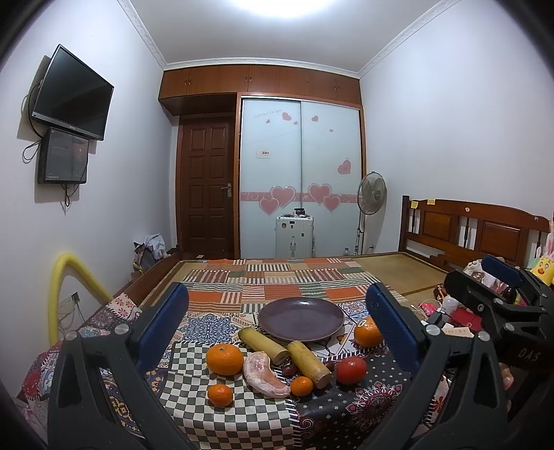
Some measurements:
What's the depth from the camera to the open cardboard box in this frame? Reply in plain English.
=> I don't see an open cardboard box.
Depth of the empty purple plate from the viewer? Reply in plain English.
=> Its depth is about 1.5 feet.
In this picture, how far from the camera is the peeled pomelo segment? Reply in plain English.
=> It's 0.9 feet away.
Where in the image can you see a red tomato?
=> (350, 370)
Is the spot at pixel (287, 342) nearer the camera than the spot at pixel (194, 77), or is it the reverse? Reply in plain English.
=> Looks like the spot at pixel (287, 342).
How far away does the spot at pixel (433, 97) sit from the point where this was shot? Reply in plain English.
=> Approximately 3.7 feet.
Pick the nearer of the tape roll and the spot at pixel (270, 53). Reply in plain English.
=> I don't see the tape roll anywhere in the frame.
